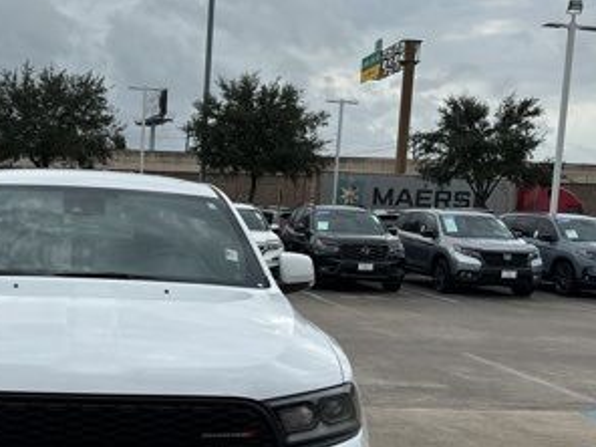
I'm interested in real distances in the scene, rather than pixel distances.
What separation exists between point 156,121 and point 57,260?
4239 cm

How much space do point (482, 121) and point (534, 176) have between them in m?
3.11

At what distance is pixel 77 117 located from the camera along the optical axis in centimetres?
4220

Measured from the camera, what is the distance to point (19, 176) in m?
4.89

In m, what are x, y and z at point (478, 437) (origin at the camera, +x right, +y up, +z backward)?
(1.27, -1.53, -7.05)

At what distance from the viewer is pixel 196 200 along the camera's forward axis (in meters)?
4.86

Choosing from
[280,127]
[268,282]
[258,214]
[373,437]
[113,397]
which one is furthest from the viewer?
[280,127]

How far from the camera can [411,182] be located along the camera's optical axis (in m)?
39.4

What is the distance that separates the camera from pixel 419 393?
859 centimetres

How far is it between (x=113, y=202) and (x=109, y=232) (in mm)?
296

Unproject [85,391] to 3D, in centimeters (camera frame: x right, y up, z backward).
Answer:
(-60, -47, -268)

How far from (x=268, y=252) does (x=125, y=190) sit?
12.0m

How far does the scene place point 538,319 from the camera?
15.7m

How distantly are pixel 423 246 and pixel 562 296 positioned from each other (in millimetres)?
2954

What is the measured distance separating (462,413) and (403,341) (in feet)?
13.5

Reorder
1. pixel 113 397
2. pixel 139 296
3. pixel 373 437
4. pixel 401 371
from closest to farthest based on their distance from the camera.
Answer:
pixel 113 397 < pixel 139 296 < pixel 373 437 < pixel 401 371

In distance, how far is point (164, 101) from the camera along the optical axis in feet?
147

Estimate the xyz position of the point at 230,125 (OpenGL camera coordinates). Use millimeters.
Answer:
(-2666, 3798, -38357)

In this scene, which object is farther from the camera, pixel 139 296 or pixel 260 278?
pixel 260 278

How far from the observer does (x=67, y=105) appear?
4208 centimetres

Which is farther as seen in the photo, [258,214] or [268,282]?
[258,214]

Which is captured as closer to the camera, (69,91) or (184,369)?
(184,369)

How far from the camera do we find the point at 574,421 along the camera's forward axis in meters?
7.88
